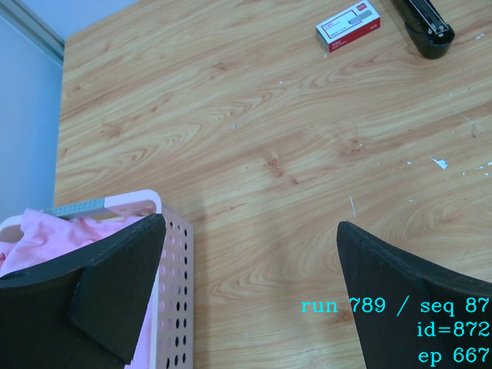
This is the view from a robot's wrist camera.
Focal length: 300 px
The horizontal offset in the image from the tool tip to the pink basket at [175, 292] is 6.9 centimeters to the left.
